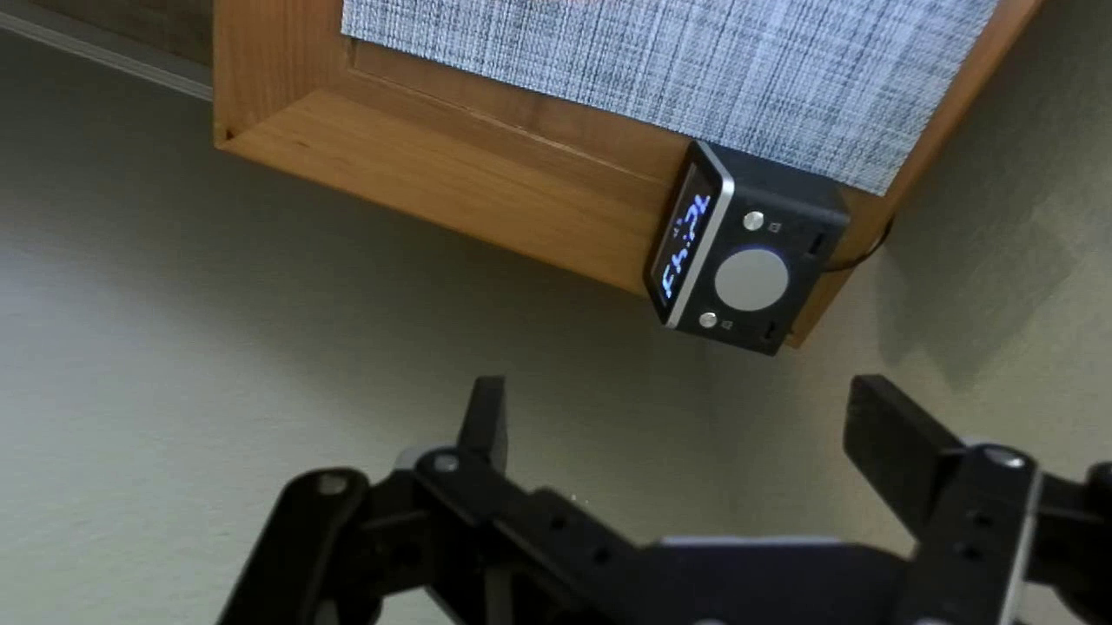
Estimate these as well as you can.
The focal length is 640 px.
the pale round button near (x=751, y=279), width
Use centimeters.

I'd put it at 3.8 cm.

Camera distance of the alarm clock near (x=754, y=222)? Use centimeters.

About 32.5 cm from the camera.

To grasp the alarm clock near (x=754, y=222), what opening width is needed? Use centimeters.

Maybe 9.5 cm.

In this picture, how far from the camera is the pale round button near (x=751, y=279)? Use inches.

13.6 in.

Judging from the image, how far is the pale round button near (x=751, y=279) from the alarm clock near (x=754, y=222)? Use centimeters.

roughly 3.4 cm

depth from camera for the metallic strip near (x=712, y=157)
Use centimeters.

Its depth is about 34.2 cm.

